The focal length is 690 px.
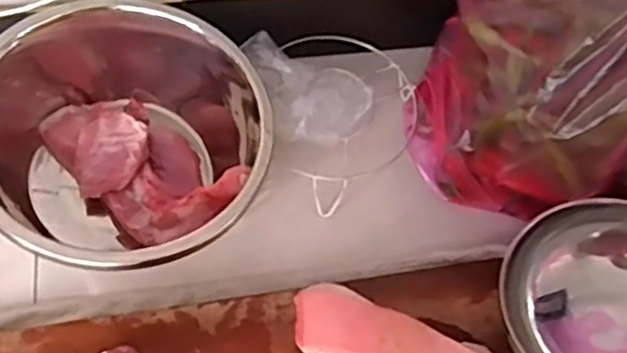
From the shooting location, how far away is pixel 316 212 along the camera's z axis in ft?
2.031

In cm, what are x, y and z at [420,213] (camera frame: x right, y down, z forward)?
(9.5, 3.3, 61.7)

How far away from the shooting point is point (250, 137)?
1.921 ft

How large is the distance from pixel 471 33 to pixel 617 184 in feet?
0.544

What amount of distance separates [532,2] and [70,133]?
0.387 meters

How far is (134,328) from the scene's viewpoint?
530mm

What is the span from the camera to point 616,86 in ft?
1.535

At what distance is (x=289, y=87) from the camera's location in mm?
586

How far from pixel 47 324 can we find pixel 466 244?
360 millimetres

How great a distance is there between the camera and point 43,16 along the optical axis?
0.570 metres

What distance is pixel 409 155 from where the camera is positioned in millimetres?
618

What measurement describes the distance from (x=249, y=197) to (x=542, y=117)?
0.745 ft

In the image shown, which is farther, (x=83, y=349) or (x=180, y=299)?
(x=180, y=299)

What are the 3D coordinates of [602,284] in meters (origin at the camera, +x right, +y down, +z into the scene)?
(0.224, 0.084, 0.540)

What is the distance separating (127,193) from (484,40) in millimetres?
318

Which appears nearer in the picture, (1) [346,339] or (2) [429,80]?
(1) [346,339]

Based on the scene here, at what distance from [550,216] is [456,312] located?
10.7 cm

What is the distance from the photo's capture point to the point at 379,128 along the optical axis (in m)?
0.628

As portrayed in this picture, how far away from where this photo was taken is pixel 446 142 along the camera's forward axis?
1.938 ft

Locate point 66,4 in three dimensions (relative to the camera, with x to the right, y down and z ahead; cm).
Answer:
(-20.9, -14.5, 57.6)
